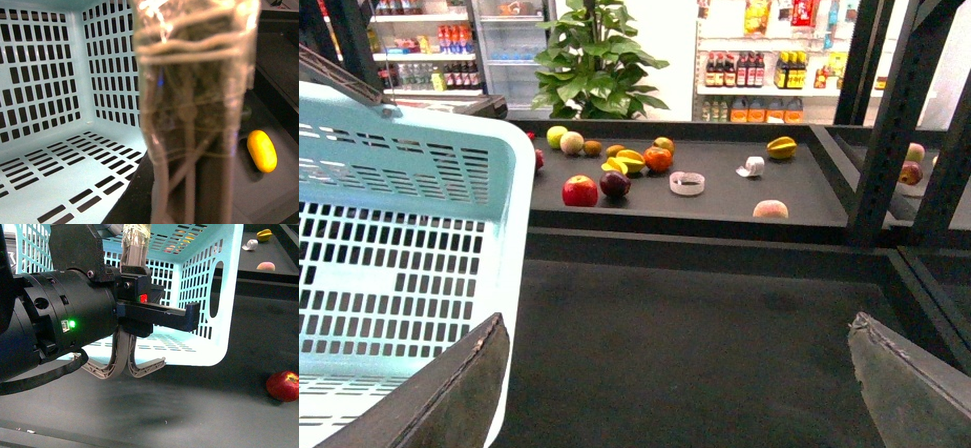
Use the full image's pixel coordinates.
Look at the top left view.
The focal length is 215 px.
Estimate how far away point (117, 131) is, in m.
0.34
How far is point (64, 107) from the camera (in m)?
0.34
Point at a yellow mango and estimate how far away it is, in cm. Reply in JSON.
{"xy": [261, 151], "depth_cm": 62.6}
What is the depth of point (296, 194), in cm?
62.8
